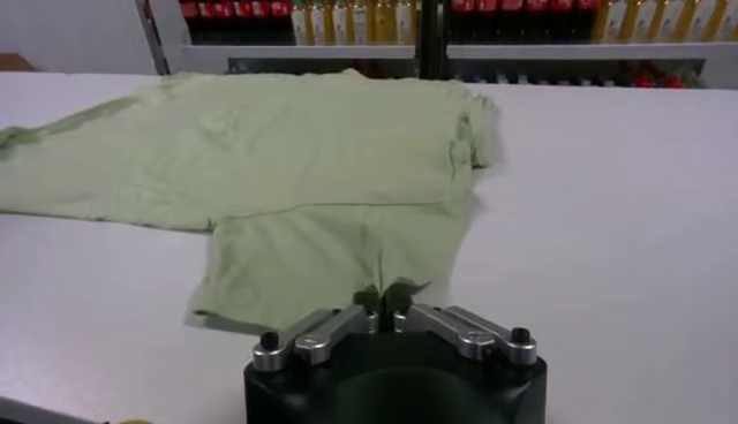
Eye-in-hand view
farther from lens, the spot at (x=311, y=35) or the spot at (x=126, y=232) = The spot at (x=311, y=35)
straight-line distance the spot at (x=397, y=46) to the spot at (x=614, y=82) = 0.682m
lens-to-spot at (x=614, y=82) distance = 1.147m
